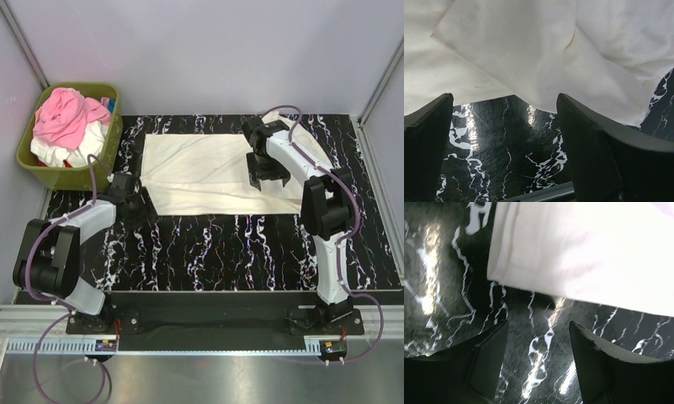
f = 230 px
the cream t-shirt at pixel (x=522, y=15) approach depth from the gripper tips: 7.2 centimeters
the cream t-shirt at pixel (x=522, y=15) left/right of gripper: Right
